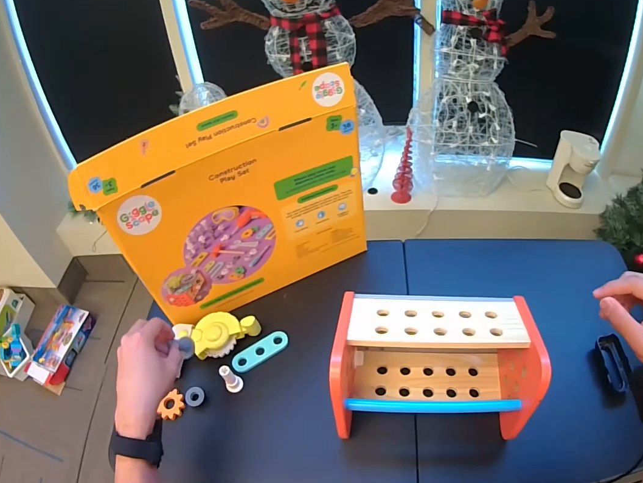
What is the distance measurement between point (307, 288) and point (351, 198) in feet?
0.60

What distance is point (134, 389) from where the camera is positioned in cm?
35.9

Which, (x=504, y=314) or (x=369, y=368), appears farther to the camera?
(x=369, y=368)

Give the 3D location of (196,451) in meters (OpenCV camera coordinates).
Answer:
(-0.199, 0.313, 0.481)

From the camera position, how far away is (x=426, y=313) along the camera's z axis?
449mm

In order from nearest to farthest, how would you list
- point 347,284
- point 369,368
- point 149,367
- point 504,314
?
point 149,367 → point 504,314 → point 369,368 → point 347,284

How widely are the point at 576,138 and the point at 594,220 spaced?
32.5cm

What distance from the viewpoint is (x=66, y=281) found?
1512 millimetres

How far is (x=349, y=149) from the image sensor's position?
552 millimetres

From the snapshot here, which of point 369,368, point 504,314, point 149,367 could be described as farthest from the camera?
point 369,368

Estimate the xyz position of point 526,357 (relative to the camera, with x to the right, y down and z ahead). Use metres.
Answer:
(0.244, 0.138, 0.384)

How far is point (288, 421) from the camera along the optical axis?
508 mm

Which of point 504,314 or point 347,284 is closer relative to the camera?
point 504,314

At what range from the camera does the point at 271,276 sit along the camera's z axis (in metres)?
0.65

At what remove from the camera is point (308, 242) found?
0.63 meters

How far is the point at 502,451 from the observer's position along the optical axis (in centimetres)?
42.6

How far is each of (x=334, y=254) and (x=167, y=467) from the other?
469 mm

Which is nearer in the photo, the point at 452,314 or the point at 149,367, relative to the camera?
the point at 149,367

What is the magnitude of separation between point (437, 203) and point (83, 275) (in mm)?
1693

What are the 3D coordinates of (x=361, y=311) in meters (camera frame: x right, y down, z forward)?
(0.050, 0.088, 0.463)

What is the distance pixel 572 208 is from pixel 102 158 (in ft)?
4.73

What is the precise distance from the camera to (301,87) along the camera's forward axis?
1.518 feet

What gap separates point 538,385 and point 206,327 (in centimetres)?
49.8
